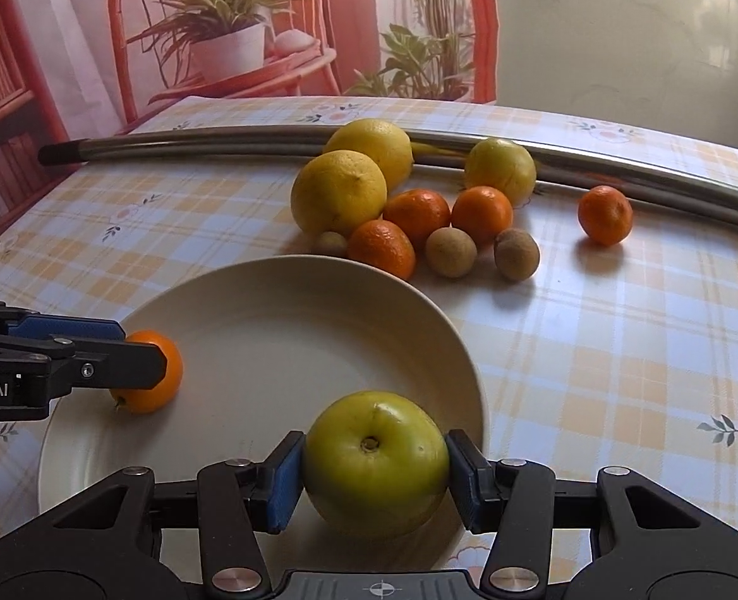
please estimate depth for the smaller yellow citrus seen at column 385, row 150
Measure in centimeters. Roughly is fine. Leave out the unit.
30
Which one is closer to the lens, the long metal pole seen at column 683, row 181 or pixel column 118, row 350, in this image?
pixel column 118, row 350
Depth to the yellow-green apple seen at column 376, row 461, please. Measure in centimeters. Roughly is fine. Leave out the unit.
12
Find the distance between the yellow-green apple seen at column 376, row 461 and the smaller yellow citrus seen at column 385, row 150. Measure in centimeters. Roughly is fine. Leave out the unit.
23
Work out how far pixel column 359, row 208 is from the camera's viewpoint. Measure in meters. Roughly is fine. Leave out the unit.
0.26
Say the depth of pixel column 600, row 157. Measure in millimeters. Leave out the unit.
287
